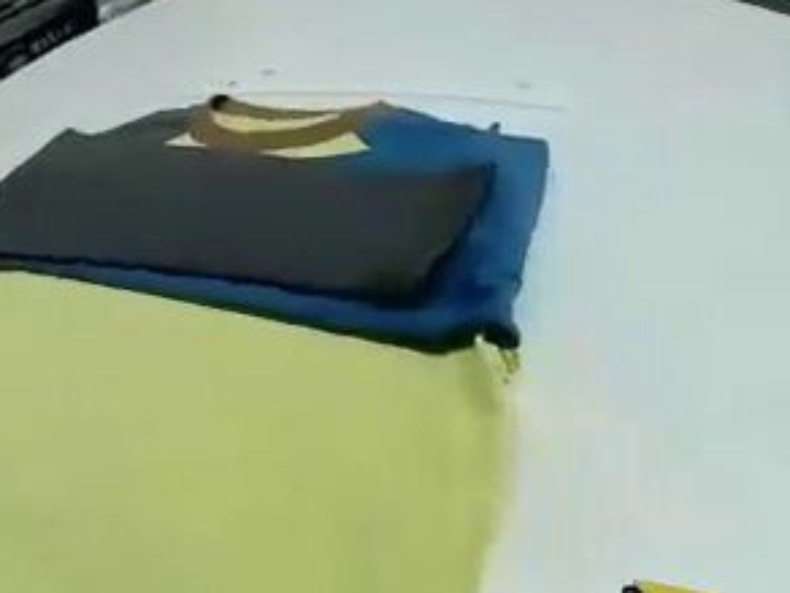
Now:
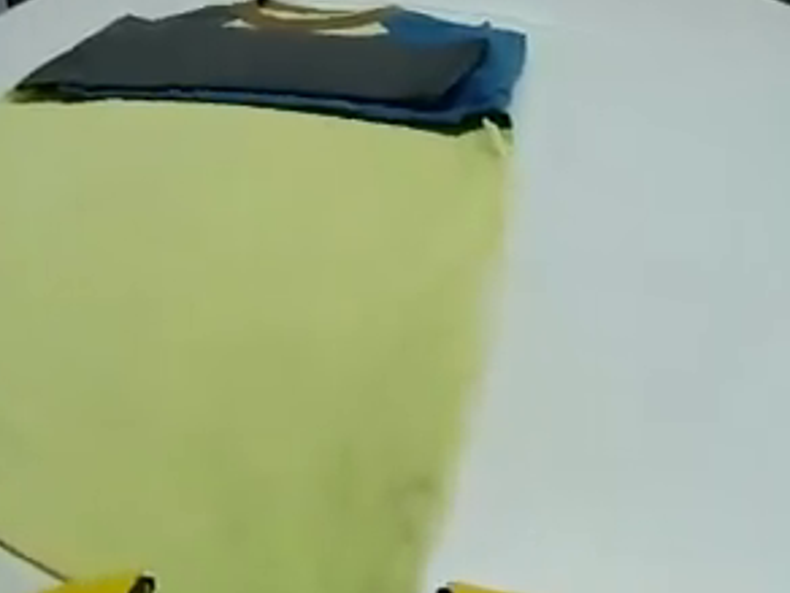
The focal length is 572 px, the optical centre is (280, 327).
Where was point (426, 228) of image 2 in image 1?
[254, 520]
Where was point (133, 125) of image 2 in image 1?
out of view
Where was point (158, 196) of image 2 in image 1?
out of view
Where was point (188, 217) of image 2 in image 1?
out of view
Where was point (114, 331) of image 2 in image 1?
out of view
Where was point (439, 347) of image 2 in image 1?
out of view
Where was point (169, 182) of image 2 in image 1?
out of view
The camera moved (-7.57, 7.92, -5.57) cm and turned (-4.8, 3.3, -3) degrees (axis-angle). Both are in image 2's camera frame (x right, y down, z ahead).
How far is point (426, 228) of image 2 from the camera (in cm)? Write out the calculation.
Same point in image 1: (254, 520)
Lens distortion: too large to triangulate
Depth by eye ≈ 21.5 cm
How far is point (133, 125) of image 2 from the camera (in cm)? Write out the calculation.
Same point in image 1: out of view, so can't triangulate
Depth by eye ≈ 30.5 cm
